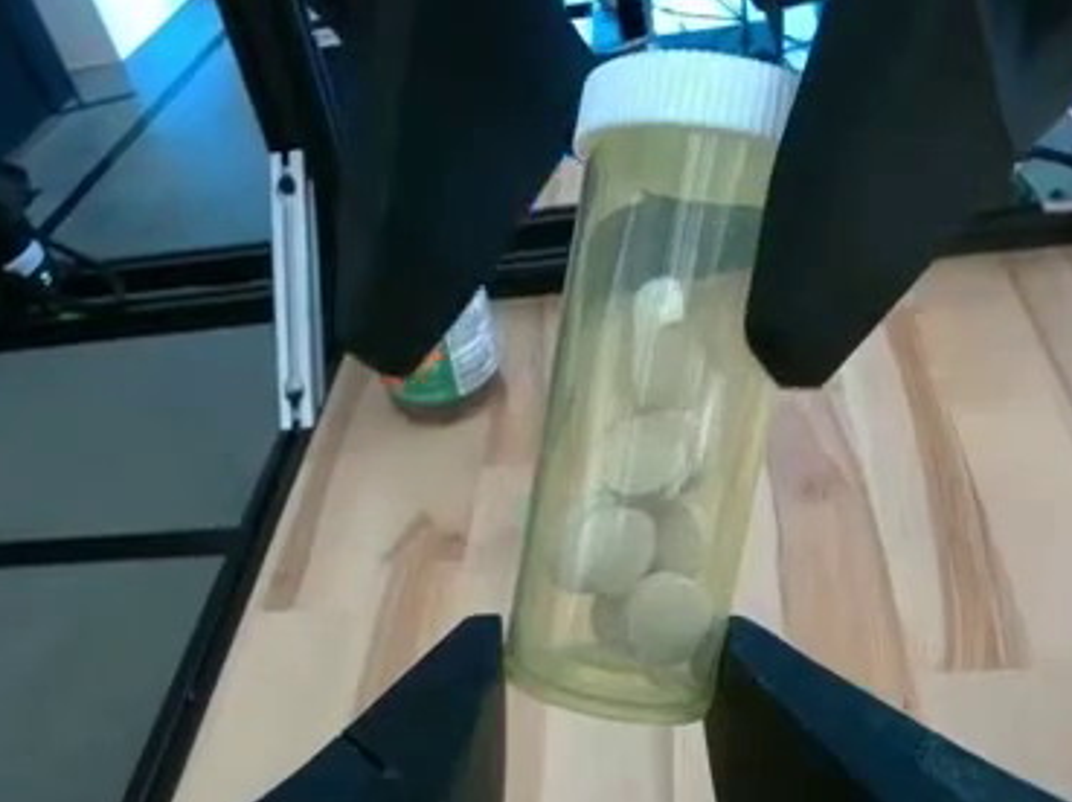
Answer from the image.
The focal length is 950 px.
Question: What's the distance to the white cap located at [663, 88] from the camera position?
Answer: About 8.8 cm.

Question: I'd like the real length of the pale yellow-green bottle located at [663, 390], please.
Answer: About 6.3 cm.

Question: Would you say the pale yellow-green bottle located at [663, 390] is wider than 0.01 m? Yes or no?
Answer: Yes.

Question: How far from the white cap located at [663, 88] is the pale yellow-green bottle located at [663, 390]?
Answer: About 2.8 cm.

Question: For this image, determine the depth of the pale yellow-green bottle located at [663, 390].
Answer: About 8.9 cm.

